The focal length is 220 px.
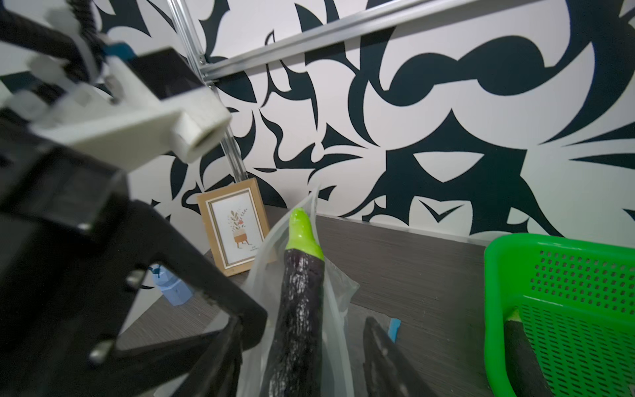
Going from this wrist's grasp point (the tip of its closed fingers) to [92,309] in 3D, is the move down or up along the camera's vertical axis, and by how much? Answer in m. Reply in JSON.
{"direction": "up", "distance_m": 0.020}

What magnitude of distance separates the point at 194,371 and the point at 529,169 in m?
0.54

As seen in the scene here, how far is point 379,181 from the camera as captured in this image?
53.8cm

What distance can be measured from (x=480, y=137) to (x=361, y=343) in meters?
0.39

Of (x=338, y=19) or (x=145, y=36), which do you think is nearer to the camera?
(x=338, y=19)

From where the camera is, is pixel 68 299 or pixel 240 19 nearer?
pixel 68 299

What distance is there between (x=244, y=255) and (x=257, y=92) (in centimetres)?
38.5

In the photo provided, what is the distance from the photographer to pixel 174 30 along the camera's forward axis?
0.55 metres

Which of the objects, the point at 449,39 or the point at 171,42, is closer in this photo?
the point at 449,39

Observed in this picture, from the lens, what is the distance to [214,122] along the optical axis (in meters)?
0.12

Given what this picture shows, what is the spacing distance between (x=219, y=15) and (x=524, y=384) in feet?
2.56

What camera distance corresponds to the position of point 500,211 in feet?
1.45

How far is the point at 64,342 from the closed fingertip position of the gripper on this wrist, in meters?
0.08

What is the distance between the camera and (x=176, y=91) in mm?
107

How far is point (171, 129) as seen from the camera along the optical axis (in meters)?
0.11

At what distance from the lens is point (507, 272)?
0.34m

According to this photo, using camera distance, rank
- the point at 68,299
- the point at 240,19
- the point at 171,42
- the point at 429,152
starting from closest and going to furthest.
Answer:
the point at 68,299
the point at 429,152
the point at 240,19
the point at 171,42

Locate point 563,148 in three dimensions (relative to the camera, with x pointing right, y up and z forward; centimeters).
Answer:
(40.7, 7.6, 35.1)

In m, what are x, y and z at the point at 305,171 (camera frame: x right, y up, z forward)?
(0.000, 0.077, 0.637)

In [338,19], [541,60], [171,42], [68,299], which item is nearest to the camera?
[68,299]

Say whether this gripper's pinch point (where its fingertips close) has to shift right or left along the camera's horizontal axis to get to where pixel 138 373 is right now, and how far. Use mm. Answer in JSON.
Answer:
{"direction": "left", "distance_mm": 59}

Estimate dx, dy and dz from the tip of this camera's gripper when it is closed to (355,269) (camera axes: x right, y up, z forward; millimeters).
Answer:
(105, -87, 380)

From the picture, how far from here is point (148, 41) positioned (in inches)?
20.22

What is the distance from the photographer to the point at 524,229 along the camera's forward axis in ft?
1.43

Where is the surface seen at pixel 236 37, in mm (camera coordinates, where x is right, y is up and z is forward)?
(-160, 352, 517)

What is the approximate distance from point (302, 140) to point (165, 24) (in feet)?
1.36
